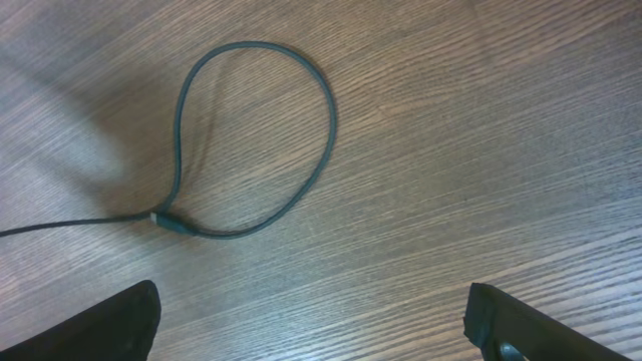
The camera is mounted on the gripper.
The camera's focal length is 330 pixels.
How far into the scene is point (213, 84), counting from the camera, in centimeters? Roughly 24.3 centimeters.
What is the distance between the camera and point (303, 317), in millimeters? Roughly 245 millimeters.
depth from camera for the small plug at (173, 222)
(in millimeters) Roughly 256 millimeters.
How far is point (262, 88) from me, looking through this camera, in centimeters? Roughly 23.5 centimeters.
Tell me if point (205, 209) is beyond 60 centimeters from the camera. No.
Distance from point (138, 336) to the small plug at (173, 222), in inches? Roughly 7.3 inches.
